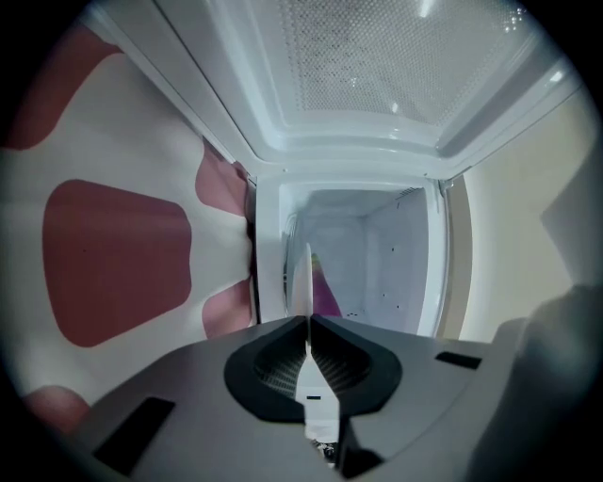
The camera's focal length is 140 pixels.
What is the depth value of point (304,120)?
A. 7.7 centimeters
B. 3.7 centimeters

A.

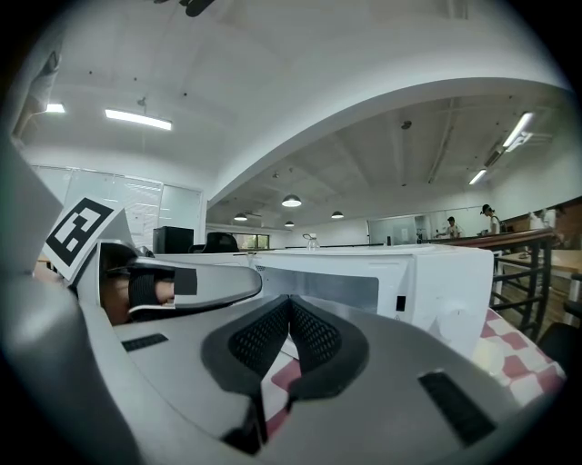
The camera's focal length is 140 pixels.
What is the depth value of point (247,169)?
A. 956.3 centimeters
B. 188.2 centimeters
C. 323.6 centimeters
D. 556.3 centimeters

B.

